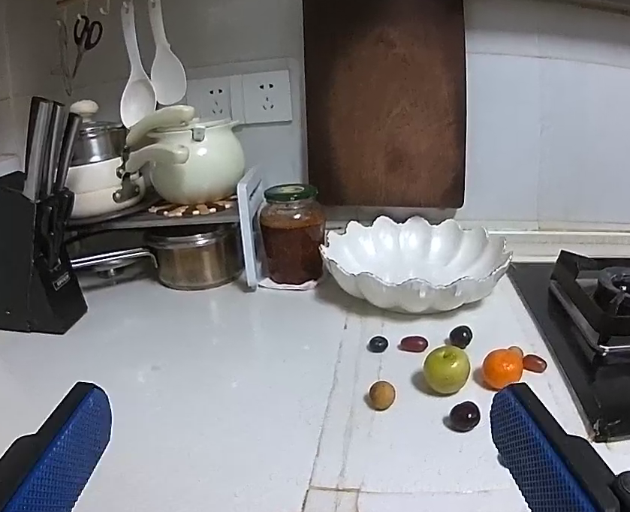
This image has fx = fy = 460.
How far back from the lens is the scalloped white bowl at (415,263) in centimetres?

76.6 centimeters

The bench at (171,390) or the spot at pixel (347,196): which one is nearer the camera?

the bench at (171,390)

Measure how far the bench at (171,390) and the green apple at (447,369) are from each other. (Unit: centimetres)

29.2 centimeters

So how far away from us is the green apple at (447,369) in this picture in centimetres?

43.2 centimeters

How far does the camera sit from the spot at pixel (378,435) in centimetres?

39.9 centimeters

Estimate the distance between the camera and the tangerine at (501,369). (Unit: centimetres)

43.5 centimeters

